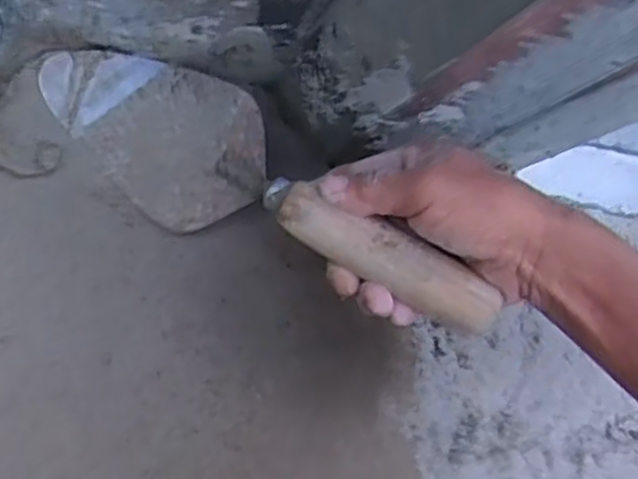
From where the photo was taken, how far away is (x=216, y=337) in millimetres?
432

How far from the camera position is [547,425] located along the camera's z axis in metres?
0.519

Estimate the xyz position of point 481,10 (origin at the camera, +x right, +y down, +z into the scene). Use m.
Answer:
(0.062, -0.088, 0.283)

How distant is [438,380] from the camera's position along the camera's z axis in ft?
1.632

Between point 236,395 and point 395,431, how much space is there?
102 mm

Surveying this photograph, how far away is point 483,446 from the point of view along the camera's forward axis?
49.9 cm

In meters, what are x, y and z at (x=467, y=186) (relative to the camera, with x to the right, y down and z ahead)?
(0.069, -0.025, 0.341)

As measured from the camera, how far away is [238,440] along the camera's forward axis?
426 millimetres

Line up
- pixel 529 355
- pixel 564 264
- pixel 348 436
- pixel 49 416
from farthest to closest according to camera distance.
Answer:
pixel 529 355, pixel 348 436, pixel 49 416, pixel 564 264

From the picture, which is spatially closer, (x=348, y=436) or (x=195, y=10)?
(x=195, y=10)

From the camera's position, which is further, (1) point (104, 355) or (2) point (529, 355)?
(2) point (529, 355)

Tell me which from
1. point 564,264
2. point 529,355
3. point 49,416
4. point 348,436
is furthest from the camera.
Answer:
point 529,355

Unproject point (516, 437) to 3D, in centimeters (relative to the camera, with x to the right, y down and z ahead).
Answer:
(13.7, 13.7, 50.7)

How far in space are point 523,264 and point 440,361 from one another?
0.163 metres

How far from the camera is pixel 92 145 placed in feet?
1.401

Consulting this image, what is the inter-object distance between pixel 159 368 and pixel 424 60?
225 mm

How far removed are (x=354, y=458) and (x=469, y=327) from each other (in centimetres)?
12.7

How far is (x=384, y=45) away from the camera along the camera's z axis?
1.135 feet

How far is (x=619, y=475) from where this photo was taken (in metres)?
0.524

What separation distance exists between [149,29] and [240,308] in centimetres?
16.4

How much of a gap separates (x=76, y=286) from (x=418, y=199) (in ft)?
0.644

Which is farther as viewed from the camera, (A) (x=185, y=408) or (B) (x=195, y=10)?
(A) (x=185, y=408)

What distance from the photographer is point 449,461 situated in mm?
483
